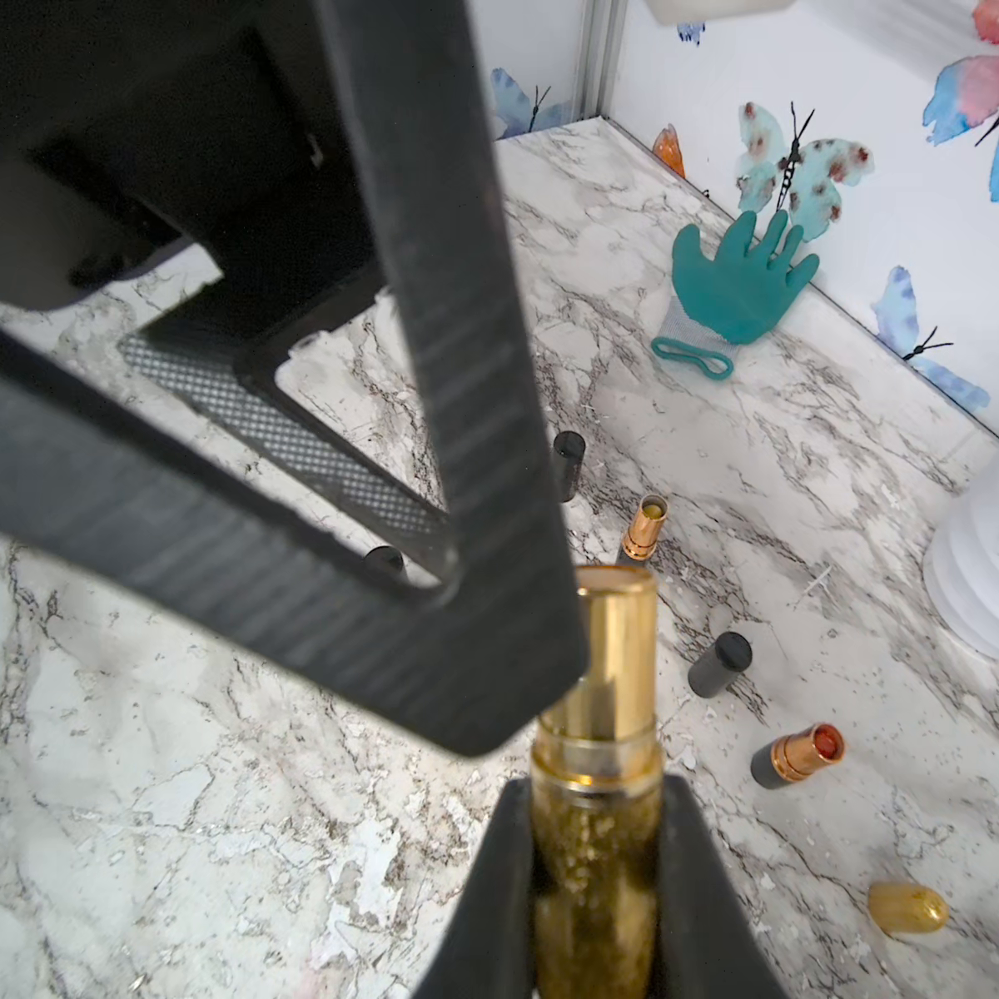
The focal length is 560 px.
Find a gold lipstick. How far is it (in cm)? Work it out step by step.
Pixel: (612, 827)
Endpoints: (531, 782), (661, 782)
Size in pixels = 661 − 531 = 130 px
Physical size ≈ 1.8 cm
Distance = focal length × physical size ÷ size in pixels = 560 × 1.8 ÷ 130 = 7.8 cm
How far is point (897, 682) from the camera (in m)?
0.34
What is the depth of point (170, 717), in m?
0.27
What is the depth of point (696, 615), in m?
0.34
